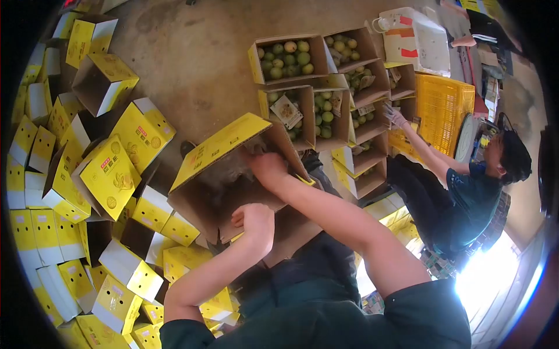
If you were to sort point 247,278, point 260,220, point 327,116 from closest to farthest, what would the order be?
1. point 260,220
2. point 247,278
3. point 327,116

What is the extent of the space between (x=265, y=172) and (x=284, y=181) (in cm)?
5.2

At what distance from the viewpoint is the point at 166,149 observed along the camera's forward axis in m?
0.818

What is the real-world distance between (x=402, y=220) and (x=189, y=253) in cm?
171.3

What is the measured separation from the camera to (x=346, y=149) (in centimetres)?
88.3

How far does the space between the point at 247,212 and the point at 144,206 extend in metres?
0.685

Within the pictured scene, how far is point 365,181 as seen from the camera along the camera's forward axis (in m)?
1.098

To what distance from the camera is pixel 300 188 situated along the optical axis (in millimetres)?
389

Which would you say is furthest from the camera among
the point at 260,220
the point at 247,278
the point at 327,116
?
the point at 327,116

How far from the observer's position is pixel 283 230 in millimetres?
619

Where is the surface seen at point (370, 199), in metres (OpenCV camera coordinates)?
(0.723, 0.231, 1.294)

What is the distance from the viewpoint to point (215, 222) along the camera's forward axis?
45.9 cm

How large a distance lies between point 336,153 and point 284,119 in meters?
0.451

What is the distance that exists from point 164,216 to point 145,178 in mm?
258

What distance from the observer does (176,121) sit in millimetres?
775

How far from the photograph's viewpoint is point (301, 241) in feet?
1.791

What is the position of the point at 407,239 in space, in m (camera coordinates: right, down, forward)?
(1.217, 0.653, 1.298)

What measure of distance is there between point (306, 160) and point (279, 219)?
1.370 ft

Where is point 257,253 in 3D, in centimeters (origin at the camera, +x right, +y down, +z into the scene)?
(-4.3, 15.7, 31.3)

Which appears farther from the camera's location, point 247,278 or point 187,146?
point 187,146

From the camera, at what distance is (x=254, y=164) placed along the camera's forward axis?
0.442 meters

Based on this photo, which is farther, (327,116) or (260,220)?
(327,116)
